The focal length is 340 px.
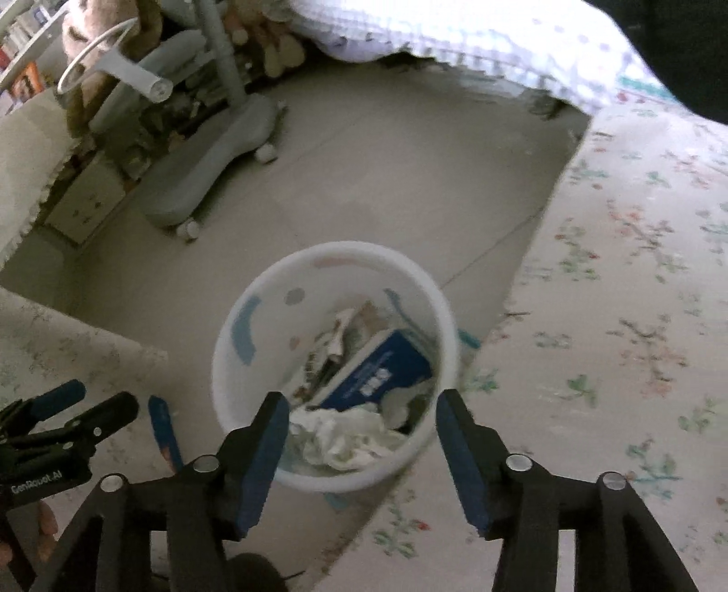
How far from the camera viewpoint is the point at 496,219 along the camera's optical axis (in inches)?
23.28

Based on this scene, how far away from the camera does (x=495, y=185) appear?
24.66 inches

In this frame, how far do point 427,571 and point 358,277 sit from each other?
0.745ft

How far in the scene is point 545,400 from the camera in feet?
0.527

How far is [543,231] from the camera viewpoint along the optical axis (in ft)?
0.712

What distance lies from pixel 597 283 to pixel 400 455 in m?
0.161

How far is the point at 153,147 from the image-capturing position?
1.116 m

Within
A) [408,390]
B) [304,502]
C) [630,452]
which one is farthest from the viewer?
[304,502]

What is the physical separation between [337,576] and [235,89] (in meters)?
1.196

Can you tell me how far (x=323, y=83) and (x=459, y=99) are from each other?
563 millimetres

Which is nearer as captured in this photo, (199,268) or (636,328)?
(636,328)

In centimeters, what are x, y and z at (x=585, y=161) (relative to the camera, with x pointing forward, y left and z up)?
(22.0, -18.3, 12.2)

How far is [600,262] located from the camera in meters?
0.182

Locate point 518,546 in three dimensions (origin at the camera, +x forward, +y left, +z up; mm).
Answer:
(41, -25, -39)

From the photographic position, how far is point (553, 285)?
0.189 meters

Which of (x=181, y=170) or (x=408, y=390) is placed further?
(x=181, y=170)

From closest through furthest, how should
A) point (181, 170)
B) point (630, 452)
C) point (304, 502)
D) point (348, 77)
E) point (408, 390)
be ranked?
point (630, 452), point (408, 390), point (304, 502), point (181, 170), point (348, 77)

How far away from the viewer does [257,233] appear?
2.500 feet

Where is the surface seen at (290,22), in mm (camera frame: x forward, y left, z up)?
(861, 266, 1014)

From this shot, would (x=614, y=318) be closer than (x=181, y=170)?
Yes

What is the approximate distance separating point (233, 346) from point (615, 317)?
277 millimetres

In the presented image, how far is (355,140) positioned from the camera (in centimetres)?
82.1
